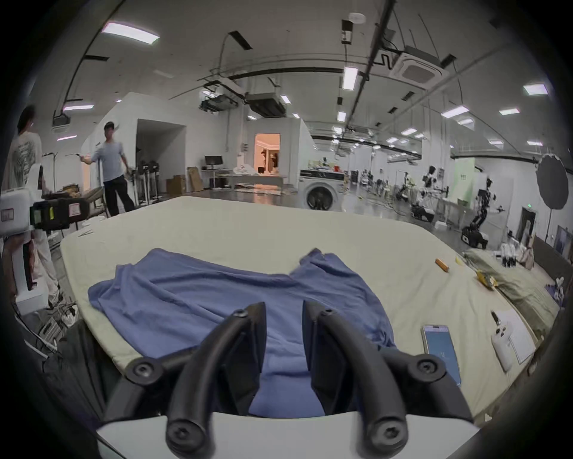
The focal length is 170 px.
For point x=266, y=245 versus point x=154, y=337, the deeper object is point x=266, y=245.
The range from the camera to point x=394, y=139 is 6842 millimeters.
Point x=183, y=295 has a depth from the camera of 316 millimeters.
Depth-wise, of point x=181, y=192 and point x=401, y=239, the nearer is point x=401, y=239.
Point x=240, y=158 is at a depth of 6639 millimeters.
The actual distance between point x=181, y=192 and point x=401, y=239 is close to 6006 millimeters.
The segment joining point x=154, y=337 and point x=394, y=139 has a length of 10102 millimeters.
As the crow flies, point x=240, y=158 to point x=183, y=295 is 7291 millimeters.
